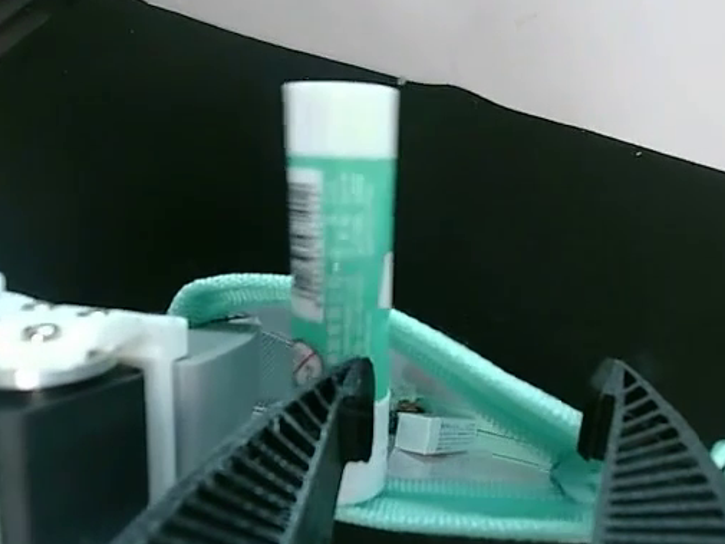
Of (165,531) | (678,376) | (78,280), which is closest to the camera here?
(165,531)

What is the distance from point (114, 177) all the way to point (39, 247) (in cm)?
7.8

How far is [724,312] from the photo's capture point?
360 millimetres

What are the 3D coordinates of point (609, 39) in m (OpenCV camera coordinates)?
(0.144, -0.136, 0.377)

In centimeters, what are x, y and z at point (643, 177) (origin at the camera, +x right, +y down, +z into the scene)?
(18.4, -6.2, 41.9)

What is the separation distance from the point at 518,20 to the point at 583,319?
7.32 inches

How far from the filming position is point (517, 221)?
42.5cm

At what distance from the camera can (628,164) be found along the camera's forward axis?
16.82 inches

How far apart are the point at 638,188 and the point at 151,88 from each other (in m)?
0.406

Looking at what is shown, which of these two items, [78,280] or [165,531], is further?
[78,280]

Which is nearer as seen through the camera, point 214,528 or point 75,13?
point 214,528

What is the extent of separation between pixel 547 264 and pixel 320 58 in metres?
0.248

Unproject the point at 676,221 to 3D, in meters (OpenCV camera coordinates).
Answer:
(0.195, -0.031, 0.398)

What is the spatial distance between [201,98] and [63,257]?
0.168 m

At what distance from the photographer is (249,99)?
21.03 inches

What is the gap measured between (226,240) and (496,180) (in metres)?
0.195

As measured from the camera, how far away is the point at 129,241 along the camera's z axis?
491 millimetres

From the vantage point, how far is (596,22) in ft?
1.223

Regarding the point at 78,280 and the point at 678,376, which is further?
the point at 78,280

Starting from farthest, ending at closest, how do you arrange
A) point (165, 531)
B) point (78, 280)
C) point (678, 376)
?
point (78, 280) → point (678, 376) → point (165, 531)

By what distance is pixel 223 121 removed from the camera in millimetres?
532

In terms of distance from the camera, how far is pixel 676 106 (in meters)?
0.386

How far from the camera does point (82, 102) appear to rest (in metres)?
0.586
